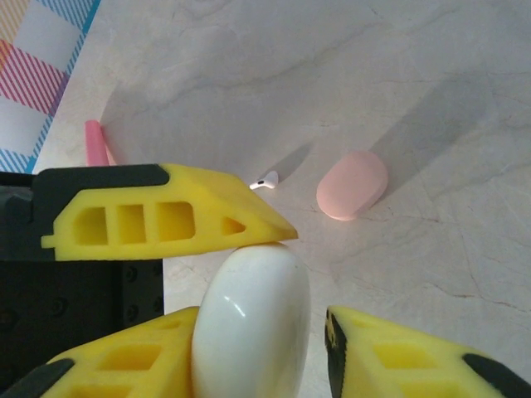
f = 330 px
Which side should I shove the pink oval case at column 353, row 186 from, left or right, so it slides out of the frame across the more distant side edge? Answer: Right
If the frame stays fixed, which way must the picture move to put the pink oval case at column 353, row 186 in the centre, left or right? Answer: Left
